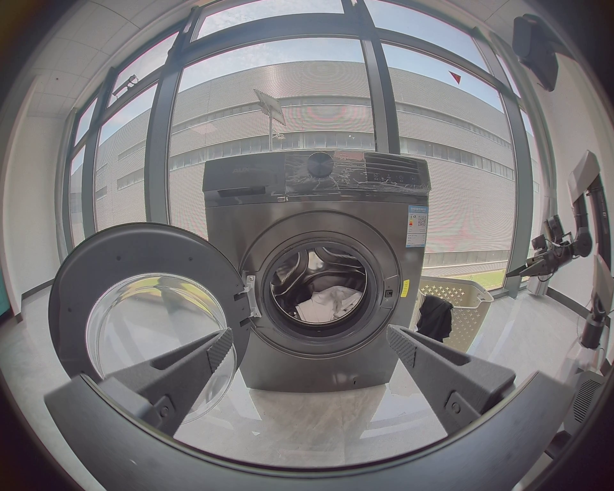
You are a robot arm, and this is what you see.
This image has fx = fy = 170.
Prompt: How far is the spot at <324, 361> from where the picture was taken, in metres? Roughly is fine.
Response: The depth is 0.48 metres.

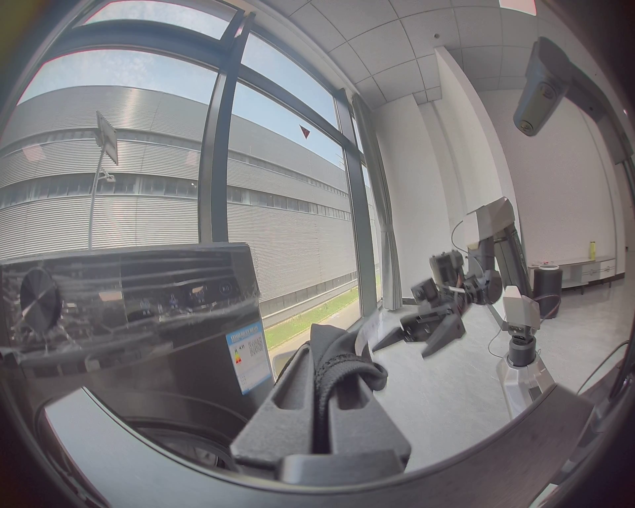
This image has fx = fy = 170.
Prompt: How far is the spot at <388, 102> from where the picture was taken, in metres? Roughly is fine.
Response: The depth is 1.90 metres.

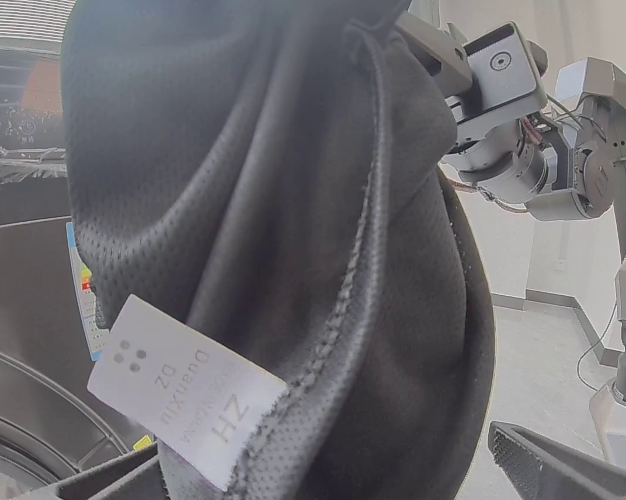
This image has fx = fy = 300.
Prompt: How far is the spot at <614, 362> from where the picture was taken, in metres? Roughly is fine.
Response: The depth is 1.06 metres.

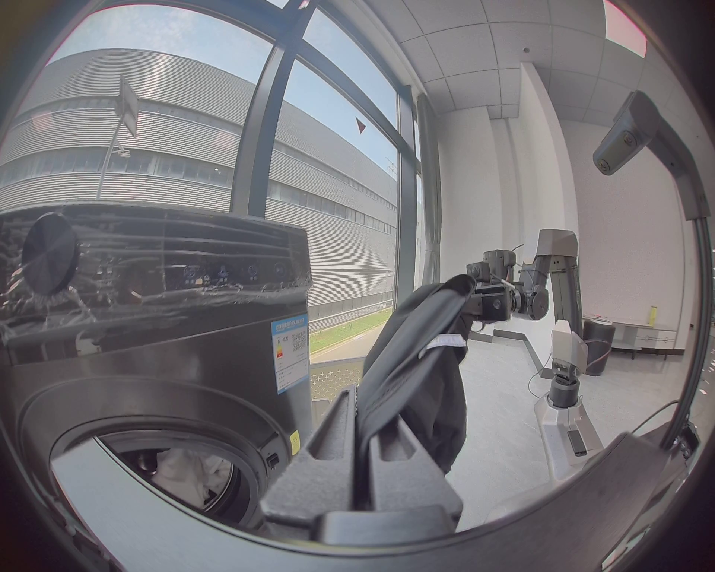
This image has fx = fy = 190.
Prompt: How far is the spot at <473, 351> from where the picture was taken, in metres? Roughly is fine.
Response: The depth is 1.72 metres.

